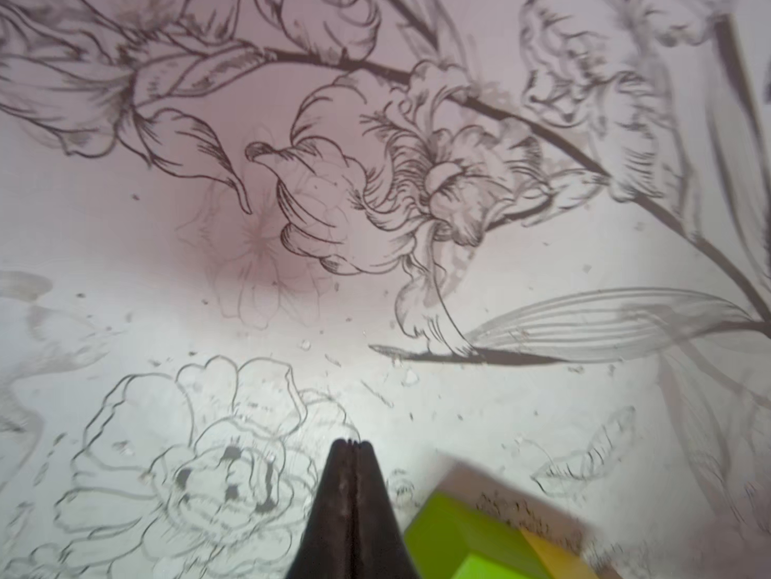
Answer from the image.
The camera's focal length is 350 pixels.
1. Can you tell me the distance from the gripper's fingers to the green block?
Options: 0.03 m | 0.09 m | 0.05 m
0.09 m
